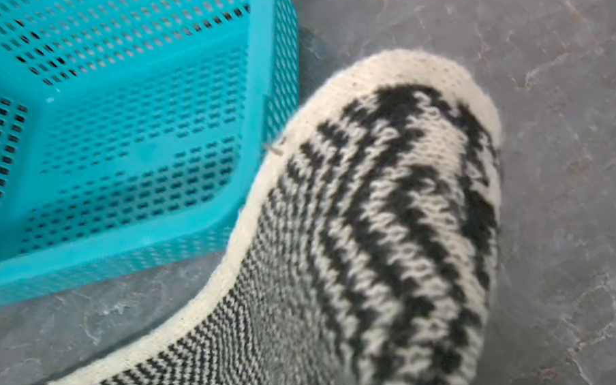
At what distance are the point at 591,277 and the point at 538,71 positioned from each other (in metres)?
0.137

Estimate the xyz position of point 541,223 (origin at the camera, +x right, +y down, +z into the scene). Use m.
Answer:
(0.140, 0.018, 0.252)

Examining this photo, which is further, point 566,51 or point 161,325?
point 161,325

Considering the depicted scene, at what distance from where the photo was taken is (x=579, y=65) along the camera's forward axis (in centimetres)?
27.3

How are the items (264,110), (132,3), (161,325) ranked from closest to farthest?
(264,110), (161,325), (132,3)

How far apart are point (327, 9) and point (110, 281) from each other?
0.270 m

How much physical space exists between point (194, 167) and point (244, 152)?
0.573 ft

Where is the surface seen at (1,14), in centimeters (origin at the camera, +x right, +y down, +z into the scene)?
(-25.2, -14.5, 46.6)

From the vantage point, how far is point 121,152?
455 millimetres

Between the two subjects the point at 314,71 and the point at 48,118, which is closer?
the point at 314,71

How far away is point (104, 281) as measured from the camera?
40.7 centimetres

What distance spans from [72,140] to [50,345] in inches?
7.00

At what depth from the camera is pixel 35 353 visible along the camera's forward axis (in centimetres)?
41.4

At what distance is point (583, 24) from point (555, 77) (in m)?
0.045

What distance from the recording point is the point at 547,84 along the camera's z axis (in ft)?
0.920

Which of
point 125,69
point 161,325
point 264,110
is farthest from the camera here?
point 125,69

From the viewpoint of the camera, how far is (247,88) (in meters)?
0.256

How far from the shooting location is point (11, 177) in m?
0.495

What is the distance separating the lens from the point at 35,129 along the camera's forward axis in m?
0.521

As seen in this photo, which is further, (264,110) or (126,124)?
(126,124)

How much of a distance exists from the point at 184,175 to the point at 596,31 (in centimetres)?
33.2

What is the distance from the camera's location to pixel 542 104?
0.277 meters

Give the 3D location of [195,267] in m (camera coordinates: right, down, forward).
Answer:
(-0.076, 0.050, 0.368)
